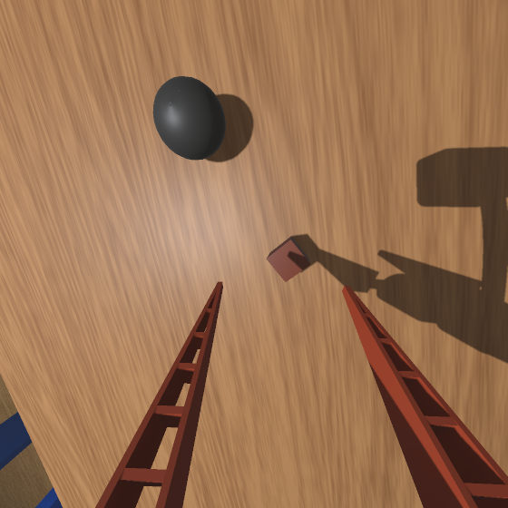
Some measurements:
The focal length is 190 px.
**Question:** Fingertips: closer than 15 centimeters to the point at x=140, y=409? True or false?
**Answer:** false

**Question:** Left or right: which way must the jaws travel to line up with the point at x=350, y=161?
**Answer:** right

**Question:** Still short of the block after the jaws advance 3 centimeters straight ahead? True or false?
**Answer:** true

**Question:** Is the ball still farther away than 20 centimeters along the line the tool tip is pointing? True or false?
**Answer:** false

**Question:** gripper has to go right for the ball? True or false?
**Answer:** false

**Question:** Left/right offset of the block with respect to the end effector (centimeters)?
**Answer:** right 1.4

